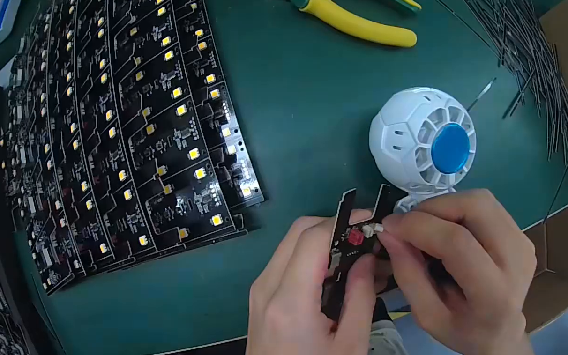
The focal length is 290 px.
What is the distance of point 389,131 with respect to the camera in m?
0.142

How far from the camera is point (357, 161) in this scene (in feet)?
0.611

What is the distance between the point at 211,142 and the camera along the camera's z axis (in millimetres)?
177

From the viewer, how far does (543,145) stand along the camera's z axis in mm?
189

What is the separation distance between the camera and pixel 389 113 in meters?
0.145

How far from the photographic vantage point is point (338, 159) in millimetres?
187

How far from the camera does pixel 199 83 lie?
0.178 m

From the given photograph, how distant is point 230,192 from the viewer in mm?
176

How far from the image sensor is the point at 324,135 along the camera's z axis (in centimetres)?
18.5
